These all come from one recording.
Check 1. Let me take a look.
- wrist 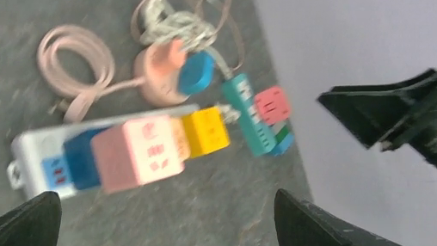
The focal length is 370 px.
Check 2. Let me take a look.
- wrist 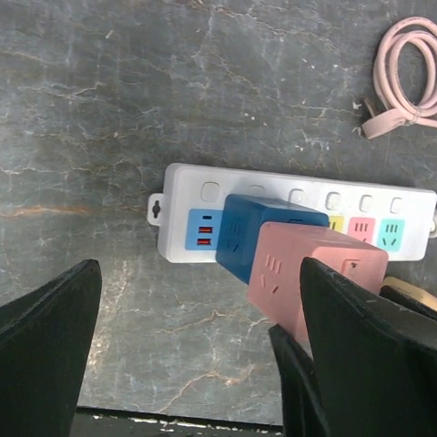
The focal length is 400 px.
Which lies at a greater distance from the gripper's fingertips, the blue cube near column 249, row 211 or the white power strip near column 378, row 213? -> the white power strip
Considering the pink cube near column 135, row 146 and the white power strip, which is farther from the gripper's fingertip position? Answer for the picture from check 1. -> the white power strip
